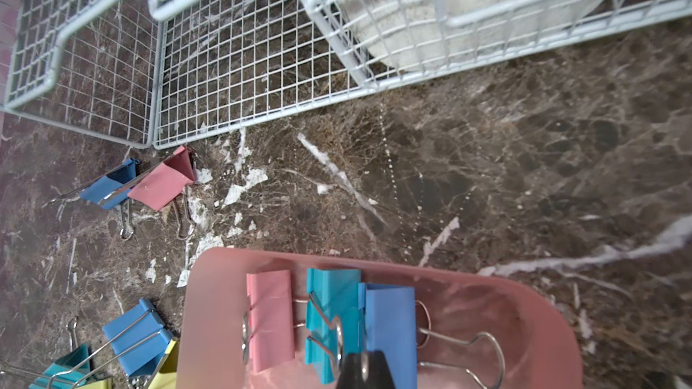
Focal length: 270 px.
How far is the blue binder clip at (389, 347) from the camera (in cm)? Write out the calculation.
Real size ≈ 2.4 cm
Opposite edges: (365, 348), (416, 347)
Size in pixels = √((416 − 365)² + (348 − 347)²) = 51 px
Distance = focal length × real size ÷ size in pixels = 270 × 2.4 ÷ 51 = 12.7 cm
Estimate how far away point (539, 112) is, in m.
0.13
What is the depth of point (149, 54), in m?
0.28
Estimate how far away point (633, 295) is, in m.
0.11
